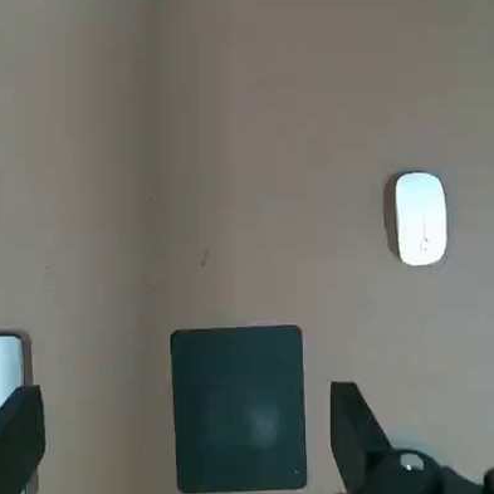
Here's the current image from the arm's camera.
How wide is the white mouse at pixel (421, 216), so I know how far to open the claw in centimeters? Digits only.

6.1

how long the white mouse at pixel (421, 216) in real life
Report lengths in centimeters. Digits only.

11.3

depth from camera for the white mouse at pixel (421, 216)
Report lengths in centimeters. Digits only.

58.4

